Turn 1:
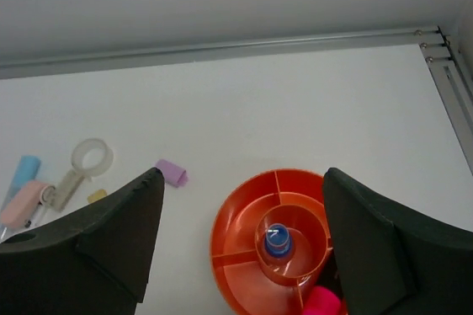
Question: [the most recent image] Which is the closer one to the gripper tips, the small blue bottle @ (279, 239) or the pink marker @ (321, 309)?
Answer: The small blue bottle

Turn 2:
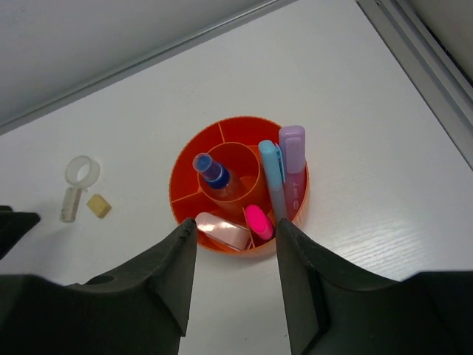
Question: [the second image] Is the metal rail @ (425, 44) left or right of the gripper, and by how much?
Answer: Right 28 centimetres

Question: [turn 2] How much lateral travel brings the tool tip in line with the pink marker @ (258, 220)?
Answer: Right 2 centimetres

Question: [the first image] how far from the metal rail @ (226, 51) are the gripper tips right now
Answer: 44 centimetres

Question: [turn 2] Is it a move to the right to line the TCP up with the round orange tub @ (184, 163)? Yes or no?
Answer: No

